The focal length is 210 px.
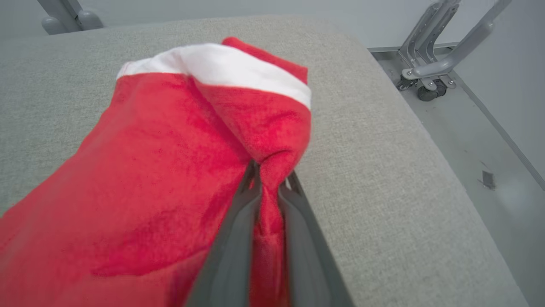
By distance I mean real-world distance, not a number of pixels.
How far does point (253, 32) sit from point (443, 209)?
243 millimetres

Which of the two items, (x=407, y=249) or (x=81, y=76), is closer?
(x=407, y=249)

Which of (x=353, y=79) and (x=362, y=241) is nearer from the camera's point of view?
(x=362, y=241)

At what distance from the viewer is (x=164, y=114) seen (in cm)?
14.0

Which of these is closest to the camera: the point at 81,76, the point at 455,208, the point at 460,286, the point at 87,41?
the point at 460,286

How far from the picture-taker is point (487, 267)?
137 mm

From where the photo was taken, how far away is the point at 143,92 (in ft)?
0.468

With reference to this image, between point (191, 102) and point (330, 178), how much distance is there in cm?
11.4

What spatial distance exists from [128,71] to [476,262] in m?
0.289

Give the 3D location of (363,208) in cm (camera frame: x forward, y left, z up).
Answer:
(14.7, -6.5, -4.0)

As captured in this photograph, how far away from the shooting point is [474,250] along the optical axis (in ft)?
0.465

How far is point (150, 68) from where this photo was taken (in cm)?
15.1

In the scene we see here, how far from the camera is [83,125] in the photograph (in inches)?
6.03

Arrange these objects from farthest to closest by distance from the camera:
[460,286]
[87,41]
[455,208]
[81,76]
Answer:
[87,41], [81,76], [455,208], [460,286]

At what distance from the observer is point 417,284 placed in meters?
0.129

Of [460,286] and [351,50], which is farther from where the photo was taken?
[351,50]

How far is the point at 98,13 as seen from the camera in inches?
17.70

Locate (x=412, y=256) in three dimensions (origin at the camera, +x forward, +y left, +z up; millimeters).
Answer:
(136, -94, -70)

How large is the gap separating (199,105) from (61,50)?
0.583ft

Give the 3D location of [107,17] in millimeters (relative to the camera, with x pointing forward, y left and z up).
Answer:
(464, 379, 309)

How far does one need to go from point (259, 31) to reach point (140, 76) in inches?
5.50

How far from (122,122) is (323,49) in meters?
0.203

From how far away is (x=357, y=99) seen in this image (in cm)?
19.6
